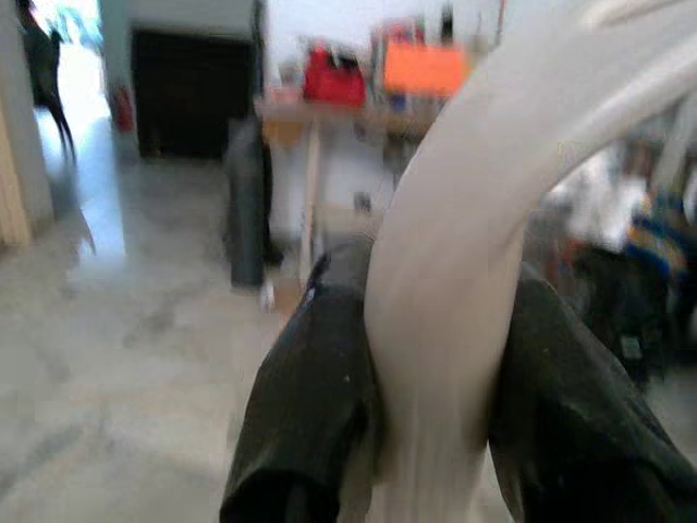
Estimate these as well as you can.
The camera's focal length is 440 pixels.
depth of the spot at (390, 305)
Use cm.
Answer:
6.1
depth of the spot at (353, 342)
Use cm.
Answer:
6.1
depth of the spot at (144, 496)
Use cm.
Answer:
90.3
